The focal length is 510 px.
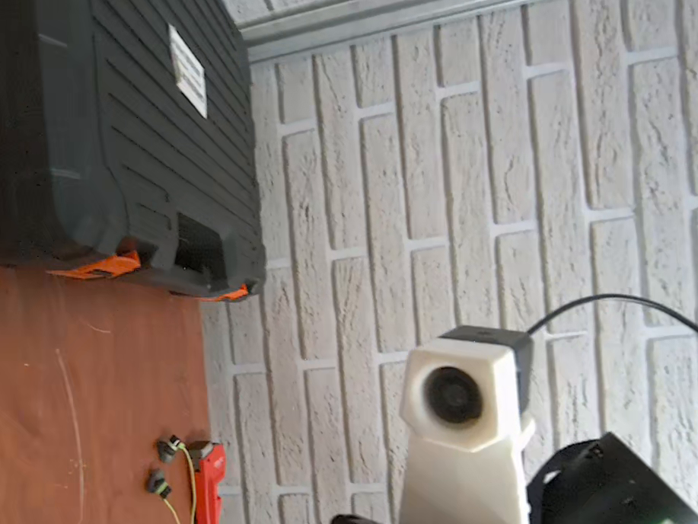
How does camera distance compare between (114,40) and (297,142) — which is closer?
(114,40)

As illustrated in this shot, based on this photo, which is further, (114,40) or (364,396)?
(364,396)

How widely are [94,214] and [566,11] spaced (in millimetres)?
571

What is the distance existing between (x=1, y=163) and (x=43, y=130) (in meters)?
0.03

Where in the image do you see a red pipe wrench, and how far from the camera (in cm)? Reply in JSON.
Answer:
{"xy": [208, 506], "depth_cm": 50.1}

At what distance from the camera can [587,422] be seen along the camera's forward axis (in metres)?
0.59

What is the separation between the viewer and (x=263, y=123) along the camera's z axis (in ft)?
2.18

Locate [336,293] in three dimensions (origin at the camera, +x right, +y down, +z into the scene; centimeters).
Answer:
(-1.9, 4.0, 63.6)

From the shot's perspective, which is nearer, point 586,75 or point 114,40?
point 114,40

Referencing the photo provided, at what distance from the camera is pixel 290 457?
2.033 feet

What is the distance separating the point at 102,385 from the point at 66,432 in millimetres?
52

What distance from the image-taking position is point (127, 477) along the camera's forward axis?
371mm

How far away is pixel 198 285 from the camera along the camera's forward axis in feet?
1.47

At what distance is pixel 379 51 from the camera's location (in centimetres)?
65.8

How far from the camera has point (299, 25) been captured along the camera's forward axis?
0.65m

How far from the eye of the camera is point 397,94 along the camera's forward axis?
65.1 centimetres

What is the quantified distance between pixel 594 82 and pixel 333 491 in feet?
1.71

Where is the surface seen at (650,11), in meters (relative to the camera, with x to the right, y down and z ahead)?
(0.305, -0.236, 0.630)
